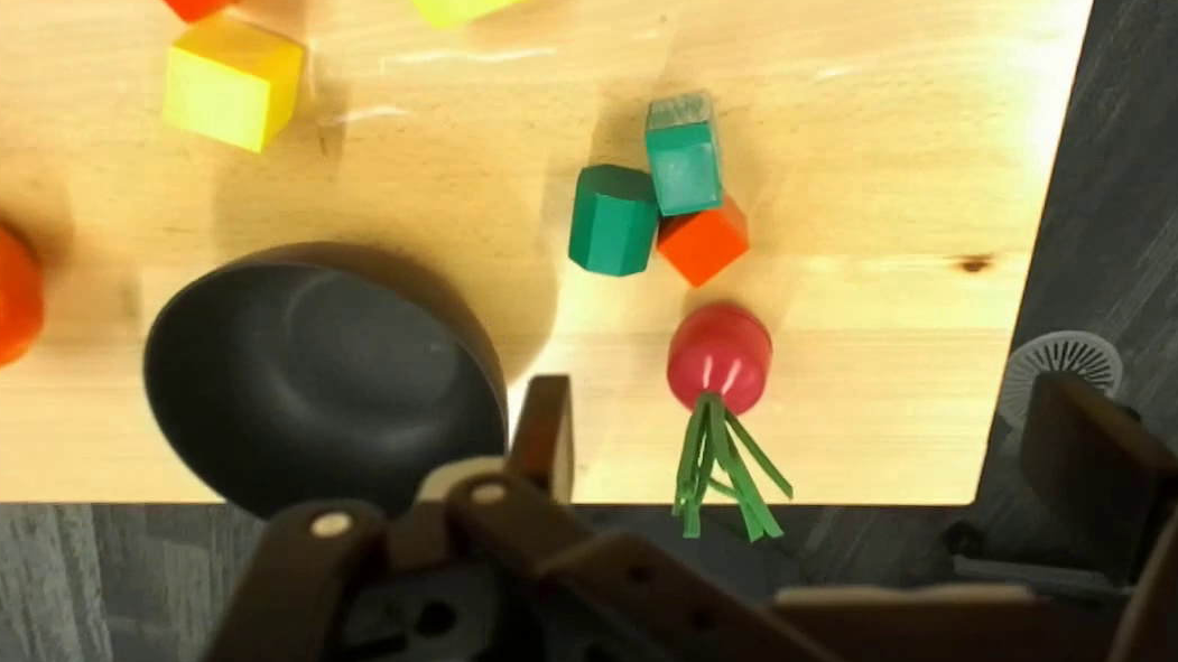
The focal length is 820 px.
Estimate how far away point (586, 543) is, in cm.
9.6
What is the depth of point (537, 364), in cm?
46.1
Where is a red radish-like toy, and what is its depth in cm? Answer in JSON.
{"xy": [717, 353], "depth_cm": 40.9}
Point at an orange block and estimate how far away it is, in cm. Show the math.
Location: (704, 239)
Edge pixels: (671, 264), (741, 212)
Apparent size = sqrt((741 - 671)**2 + (264 - 212)**2) = 87 px
True size ~ 4.2 cm
Distance = focal length * true size / apparent size = 820 * 4.2 / 87 = 39.6 cm
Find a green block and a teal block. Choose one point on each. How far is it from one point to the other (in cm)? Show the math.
Green block: pixel (614, 222), depth ~ 37.9 cm
Teal block: pixel (684, 159), depth ~ 35.2 cm
Gap across the image ~ 3.8 cm
Depth gap = 37.9 - 35.2 = 2.7 cm
Total distance = sqrt(gap across the image**2 + depth gap**2) = sqrt(3.8**2 + 2.7**2) = 4.7 cm
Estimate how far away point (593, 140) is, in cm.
38.9
